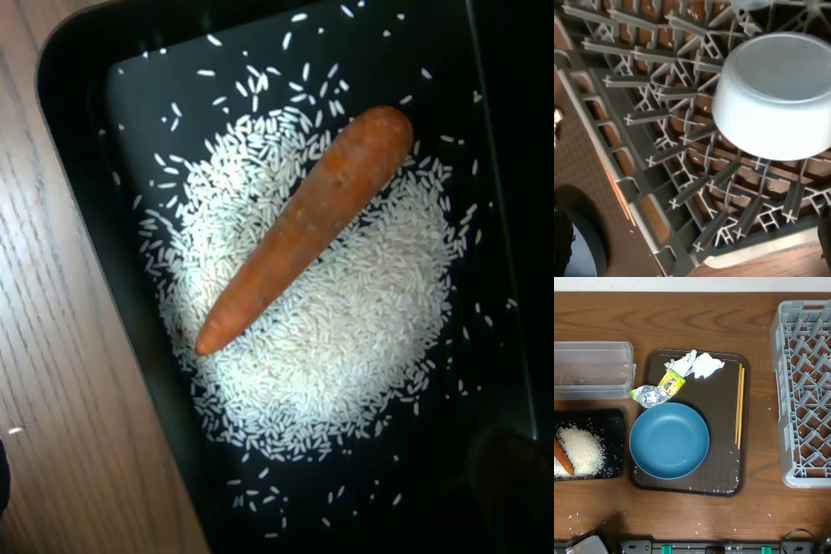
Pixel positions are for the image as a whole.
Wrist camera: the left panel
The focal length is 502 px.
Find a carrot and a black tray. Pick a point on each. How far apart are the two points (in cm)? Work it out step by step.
Carrot: at (302, 231), depth ≈ 20.2 cm
Black tray: at (87, 184), depth ≈ 19.4 cm
Difference across the image ≈ 8.6 cm
Depth difference = 20.2 − 19.4 = 0.8 cm
Straight-line distance = √(difference across the image² + depth difference²) = √(8.6² + 0.8²) = 8.6 cm
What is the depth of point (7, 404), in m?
0.235
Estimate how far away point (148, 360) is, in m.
0.212
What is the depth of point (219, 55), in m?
0.204
